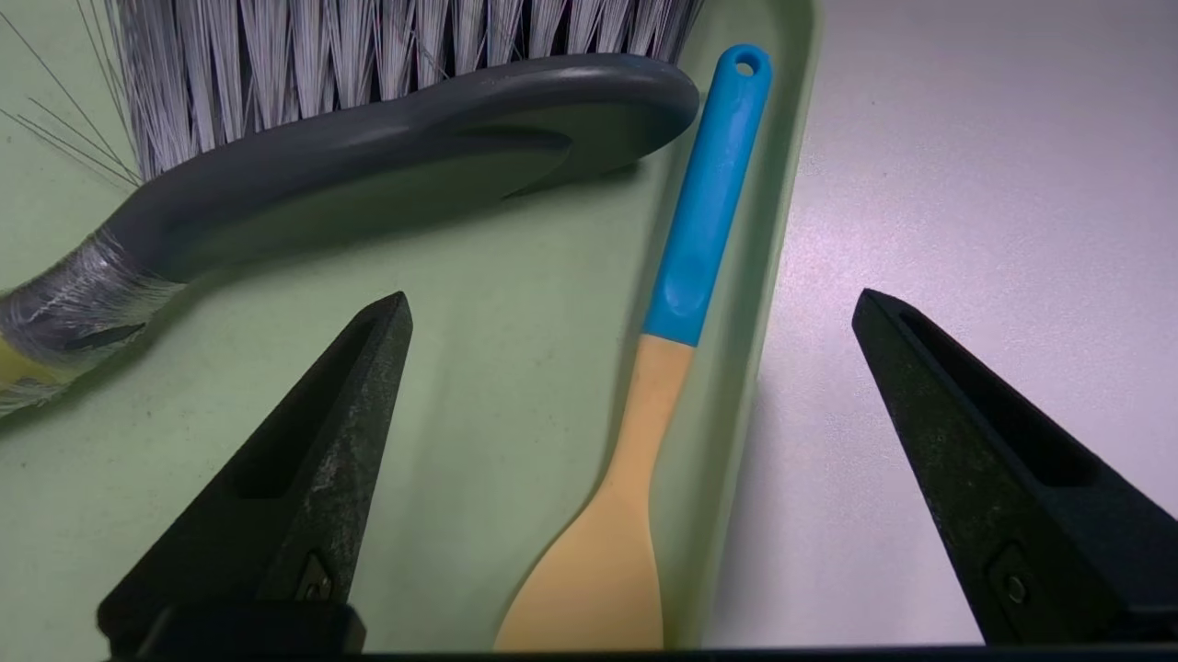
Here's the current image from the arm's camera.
which direction does the green tray at pixel [525, 279] need to be dragged to reach the blue handle at pixel [713, 180], right or left?
=> right
In the image, should the brush at pixel [333, 120] move up or down to reach the green tray at pixel [525, 279]?
=> down
Taking the green tray at pixel [525, 279] as the reference point, is the brush at pixel [333, 120] to the right or to the left in the picture?
=> left
Does the blue handle at pixel [713, 180] have a width below 3 cm?
=> yes
